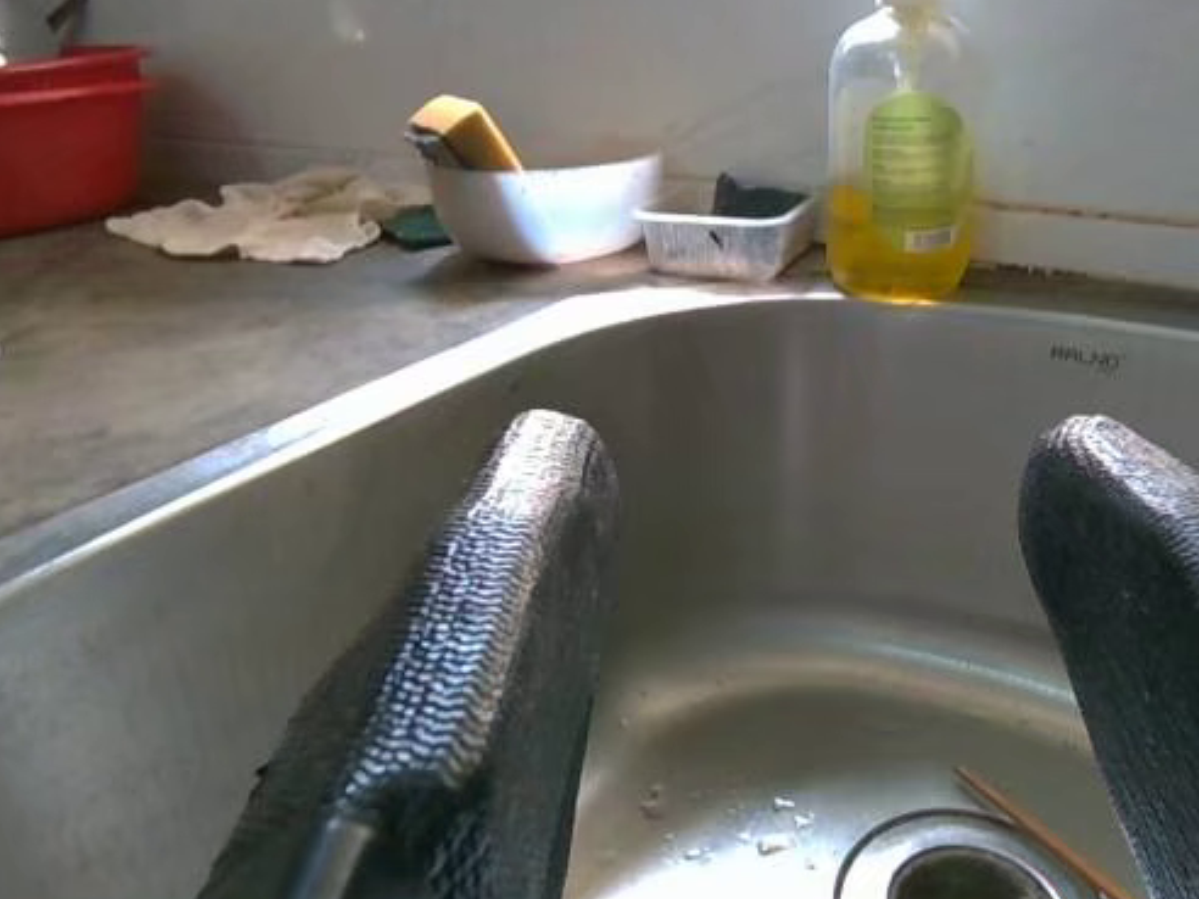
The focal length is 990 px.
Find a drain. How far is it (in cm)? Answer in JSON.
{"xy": [944, 885], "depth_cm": 39.8}
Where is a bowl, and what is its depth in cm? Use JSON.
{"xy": [527, 215], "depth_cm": 49.4}
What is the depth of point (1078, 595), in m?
0.089
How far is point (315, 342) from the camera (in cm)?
42.2
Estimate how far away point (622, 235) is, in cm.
51.7
